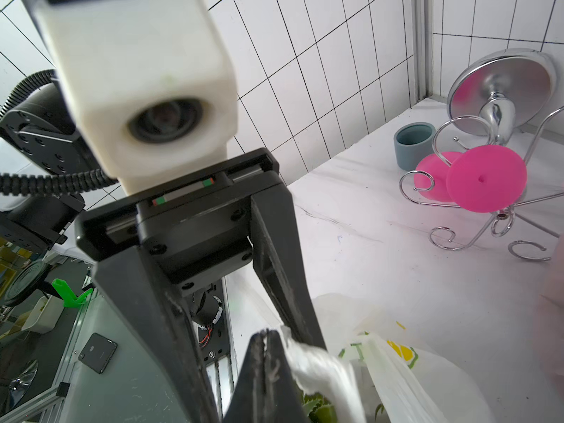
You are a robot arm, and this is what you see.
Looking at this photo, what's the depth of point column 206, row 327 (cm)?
50.8 cm
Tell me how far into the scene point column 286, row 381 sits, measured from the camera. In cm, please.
6.8 cm
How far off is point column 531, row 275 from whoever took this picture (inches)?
14.8 in
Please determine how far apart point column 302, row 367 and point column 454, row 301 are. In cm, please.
39.8 cm
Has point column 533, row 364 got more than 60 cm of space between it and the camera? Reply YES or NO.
NO
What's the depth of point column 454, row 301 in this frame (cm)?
39.0 cm
